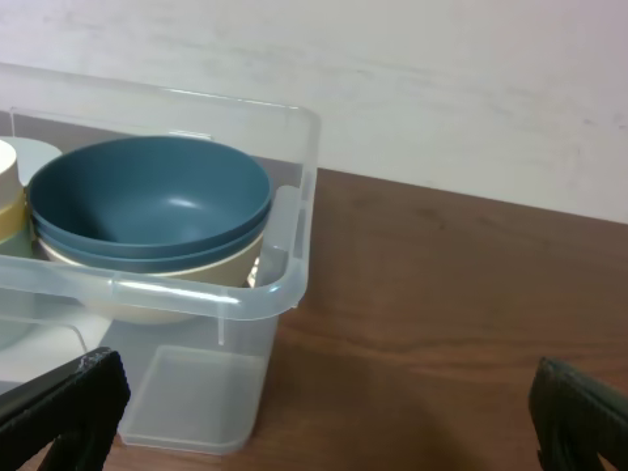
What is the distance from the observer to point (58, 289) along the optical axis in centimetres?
15.7

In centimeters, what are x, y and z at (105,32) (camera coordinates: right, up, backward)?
(-26.9, 26.3, -54.8)

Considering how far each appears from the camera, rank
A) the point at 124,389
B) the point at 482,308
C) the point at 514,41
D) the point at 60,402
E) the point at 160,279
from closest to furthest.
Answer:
the point at 60,402 → the point at 124,389 → the point at 160,279 → the point at 482,308 → the point at 514,41

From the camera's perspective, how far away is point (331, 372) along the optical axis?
30.6 centimetres

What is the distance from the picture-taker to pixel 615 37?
1.537 feet

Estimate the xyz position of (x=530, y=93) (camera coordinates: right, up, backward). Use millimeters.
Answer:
(266, 174, -512)

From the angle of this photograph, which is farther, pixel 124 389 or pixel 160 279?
pixel 160 279

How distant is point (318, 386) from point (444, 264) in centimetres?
21.6

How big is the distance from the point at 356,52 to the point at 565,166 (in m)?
0.314

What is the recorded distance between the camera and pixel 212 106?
0.382 metres

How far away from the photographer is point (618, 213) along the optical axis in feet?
1.890

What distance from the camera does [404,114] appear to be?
543mm

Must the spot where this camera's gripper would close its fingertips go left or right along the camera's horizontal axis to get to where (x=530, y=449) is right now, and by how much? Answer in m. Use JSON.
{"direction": "right", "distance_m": 0.139}

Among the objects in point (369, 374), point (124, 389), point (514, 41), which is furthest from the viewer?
point (514, 41)

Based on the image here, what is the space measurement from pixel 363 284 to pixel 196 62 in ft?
1.198

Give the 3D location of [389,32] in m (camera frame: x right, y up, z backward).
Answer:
(0.088, 0.238, -0.491)

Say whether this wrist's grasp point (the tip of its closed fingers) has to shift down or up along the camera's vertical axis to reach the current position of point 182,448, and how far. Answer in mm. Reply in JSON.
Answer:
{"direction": "down", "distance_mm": 88}

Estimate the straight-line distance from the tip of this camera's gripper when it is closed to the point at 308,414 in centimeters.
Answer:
19.7

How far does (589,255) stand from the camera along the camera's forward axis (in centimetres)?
50.3

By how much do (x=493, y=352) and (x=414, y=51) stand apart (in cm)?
35.1

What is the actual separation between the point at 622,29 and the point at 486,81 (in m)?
0.150

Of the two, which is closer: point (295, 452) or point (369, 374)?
point (295, 452)

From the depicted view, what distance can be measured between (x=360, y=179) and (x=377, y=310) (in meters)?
0.276

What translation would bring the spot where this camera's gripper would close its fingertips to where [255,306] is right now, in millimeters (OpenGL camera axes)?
(-23, 8, -63)

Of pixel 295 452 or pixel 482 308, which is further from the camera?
pixel 482 308

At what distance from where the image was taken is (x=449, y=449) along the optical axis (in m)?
0.266

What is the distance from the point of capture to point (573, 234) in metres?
0.545
